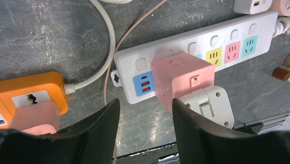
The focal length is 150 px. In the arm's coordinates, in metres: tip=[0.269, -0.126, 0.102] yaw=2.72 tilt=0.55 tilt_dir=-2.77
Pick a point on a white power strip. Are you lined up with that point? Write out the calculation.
White power strip: pixel (152, 56)
Going straight down, the gripper lands at: (127, 75)
Gap right in the image ≈ 0.037 m
Gap up in the image ≈ 0.022 m
Image right, in the arm's axes = (cos(yaw), sin(yaw)) = (cos(2.72), sin(2.72)) = (-0.912, 0.409)
Image up, in the arm's axes = (-sin(yaw), cos(yaw)) = (-0.409, -0.912)
Move = gap right · image right + gap up · image up = 0.037 · (-0.912, 0.409) + 0.022 · (-0.409, -0.912) = (-0.043, -0.005) m
Goal = tip + move = (0.269, -0.126) + (-0.043, -0.005) = (0.226, -0.131) m
Length of the move = √((-0.043)² + (-0.005)²) = 0.043 m
Lined up (within 0.02 m)? 0.043 ≥ 0.02, so no
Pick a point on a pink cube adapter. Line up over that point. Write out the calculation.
Pink cube adapter: pixel (179, 80)
Going straight down, the gripper lands at: (127, 75)
Gap right in the image ≈ 0.045 m
Gap up in the image ≈ 0.010 m (measured parallel to the ground, though from here the point appears below the landing spot)
Image right, in the arm's axes = (cos(yaw), sin(yaw)) = (cos(2.72), sin(2.72)) = (-0.912, 0.409)
Image up, in the arm's axes = (-sin(yaw), cos(yaw)) = (-0.409, -0.912)
Move = gap right · image right + gap up · image up = 0.045 · (-0.912, 0.409) + 0.010 · (-0.409, -0.912) = (-0.045, 0.009) m
Goal = tip + move = (0.269, -0.126) + (-0.045, 0.009) = (0.224, -0.117) m
Length of the move = √((-0.045)² + 0.009²) = 0.046 m
Already lined up (within 0.02 m)? 0.046 ≥ 0.02, so no
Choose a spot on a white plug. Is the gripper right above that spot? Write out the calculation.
White plug: pixel (209, 102)
Going straight down, the gripper lands at: (127, 75)
Gap right in the image ≈ 0.079 m
Gap up in the image ≈ -0.018 m
Image right, in the arm's axes = (cos(yaw), sin(yaw)) = (cos(2.72), sin(2.72)) = (-0.912, 0.409)
Image up, in the arm's axes = (-sin(yaw), cos(yaw)) = (-0.409, -0.912)
Move = gap right · image right + gap up · image up = 0.079 · (-0.912, 0.409) + (-0.018) · (-0.409, -0.912) = (-0.065, 0.049) m
Goal = tip + move = (0.269, -0.126) + (-0.065, 0.049) = (0.204, -0.077) m
Length of the move = √((-0.065)² + 0.049²) = 0.081 m
Lined up (within 0.02 m)? 0.081 ≥ 0.02, so no
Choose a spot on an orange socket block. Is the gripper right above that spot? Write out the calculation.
Orange socket block: pixel (32, 90)
Going straight down, the gripper lands at: (127, 75)
Gap right in the image ≈ -0.109 m
Gap up in the image ≈ 0.004 m
Image right, in the arm's axes = (cos(yaw), sin(yaw)) = (cos(2.72), sin(2.72)) = (-0.912, 0.409)
Image up, in the arm's axes = (-sin(yaw), cos(yaw)) = (-0.409, -0.912)
Move = gap right · image right + gap up · image up = -0.109 · (-0.912, 0.409) + 0.004 · (-0.409, -0.912) = (0.098, -0.048) m
Goal = tip + move = (0.269, -0.126) + (0.098, -0.048) = (0.367, -0.174) m
Length of the move = √(0.098² + (-0.048)²) = 0.109 m
Lined up (within 0.02 m)? 0.109 ≥ 0.02, so no
